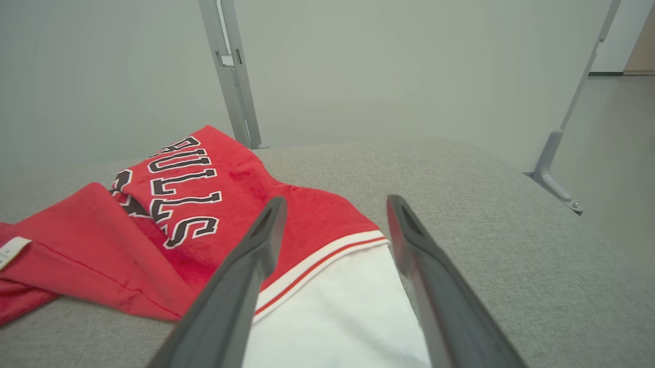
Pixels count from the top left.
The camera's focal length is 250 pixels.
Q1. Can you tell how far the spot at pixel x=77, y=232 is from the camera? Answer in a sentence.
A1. It's about 8.6 inches away.

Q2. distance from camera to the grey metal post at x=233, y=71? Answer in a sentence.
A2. Its depth is about 25.8 inches.

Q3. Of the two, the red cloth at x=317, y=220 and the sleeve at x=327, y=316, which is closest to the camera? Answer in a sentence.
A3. Pretty sure it's the sleeve.

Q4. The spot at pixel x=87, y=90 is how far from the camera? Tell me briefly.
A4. Around 25.2 inches.

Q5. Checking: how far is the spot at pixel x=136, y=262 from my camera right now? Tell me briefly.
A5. 8.1 inches, roughly.

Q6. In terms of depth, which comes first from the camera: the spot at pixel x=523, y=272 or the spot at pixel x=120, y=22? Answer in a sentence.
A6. The closer one is the spot at pixel x=523, y=272.

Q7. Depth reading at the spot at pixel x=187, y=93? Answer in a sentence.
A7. It's 26.3 inches away.

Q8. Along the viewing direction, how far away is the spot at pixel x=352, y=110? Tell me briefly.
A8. Roughly 28.9 inches.

